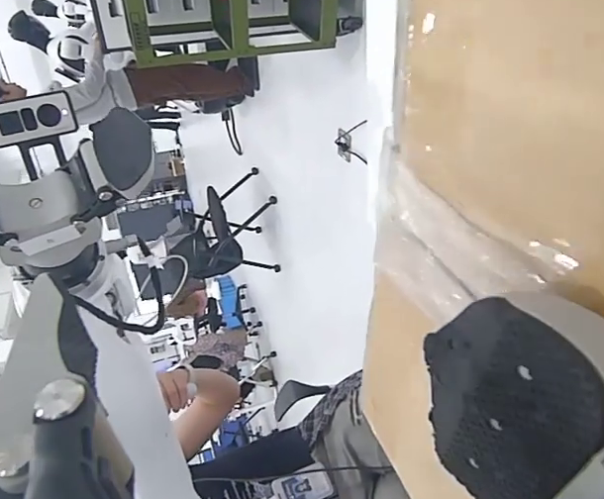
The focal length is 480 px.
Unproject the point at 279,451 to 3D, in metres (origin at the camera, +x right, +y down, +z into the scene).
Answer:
(-0.055, 0.434, 0.995)

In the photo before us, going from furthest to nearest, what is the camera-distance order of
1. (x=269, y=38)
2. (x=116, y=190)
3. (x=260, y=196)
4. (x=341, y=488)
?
(x=260, y=196) > (x=269, y=38) > (x=341, y=488) > (x=116, y=190)

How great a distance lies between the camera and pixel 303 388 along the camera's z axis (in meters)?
1.146

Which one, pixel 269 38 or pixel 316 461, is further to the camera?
pixel 269 38

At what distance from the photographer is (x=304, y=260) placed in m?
2.821

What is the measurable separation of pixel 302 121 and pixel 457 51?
242.4 cm

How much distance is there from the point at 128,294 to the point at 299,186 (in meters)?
2.282

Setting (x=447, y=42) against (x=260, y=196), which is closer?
(x=447, y=42)

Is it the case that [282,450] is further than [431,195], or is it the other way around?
[282,450]

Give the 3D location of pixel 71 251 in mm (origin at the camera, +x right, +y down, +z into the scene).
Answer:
(-172, 3, 350)

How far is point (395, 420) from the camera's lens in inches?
7.80

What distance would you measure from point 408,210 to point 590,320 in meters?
0.067

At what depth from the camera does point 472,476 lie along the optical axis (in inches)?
3.84

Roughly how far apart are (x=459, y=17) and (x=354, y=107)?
73.92 inches

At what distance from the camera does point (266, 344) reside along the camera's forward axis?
425.1cm

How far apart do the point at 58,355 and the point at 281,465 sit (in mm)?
980

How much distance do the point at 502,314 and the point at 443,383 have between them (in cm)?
2.4

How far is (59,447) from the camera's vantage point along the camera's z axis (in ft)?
0.247

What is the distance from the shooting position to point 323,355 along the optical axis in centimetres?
282.0

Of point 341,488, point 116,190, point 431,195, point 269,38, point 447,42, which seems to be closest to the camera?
point 447,42

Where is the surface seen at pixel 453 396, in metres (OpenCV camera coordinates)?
(0.032, 0.032, 0.100)

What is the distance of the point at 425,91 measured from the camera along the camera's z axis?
0.121 m

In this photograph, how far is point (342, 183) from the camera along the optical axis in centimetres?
215.5
